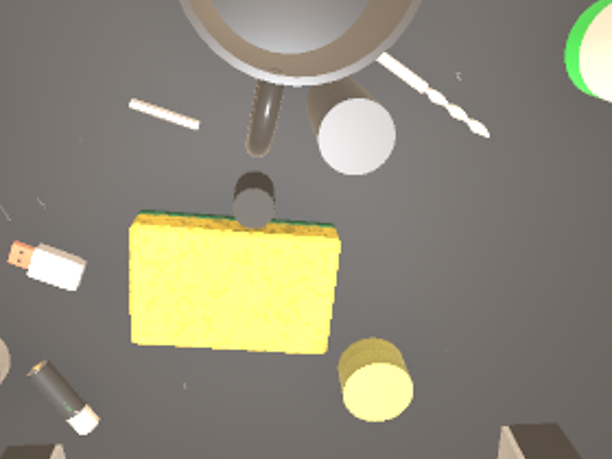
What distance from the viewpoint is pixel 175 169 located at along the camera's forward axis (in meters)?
0.32

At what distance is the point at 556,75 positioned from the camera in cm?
31.6

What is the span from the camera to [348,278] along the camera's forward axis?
0.35m

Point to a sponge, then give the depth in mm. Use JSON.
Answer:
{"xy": [232, 283], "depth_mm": 317}

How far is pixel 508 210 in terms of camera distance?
340 mm

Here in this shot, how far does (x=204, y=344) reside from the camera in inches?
12.94

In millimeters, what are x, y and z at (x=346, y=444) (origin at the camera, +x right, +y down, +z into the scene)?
(25, 141, 391)

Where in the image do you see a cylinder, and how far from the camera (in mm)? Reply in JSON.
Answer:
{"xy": [350, 125], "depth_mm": 239}

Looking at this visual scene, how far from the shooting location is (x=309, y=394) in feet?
1.23

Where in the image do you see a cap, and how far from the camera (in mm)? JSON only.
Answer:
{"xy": [254, 199], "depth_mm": 296}

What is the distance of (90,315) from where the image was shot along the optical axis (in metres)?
0.35

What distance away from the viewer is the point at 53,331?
0.35 m
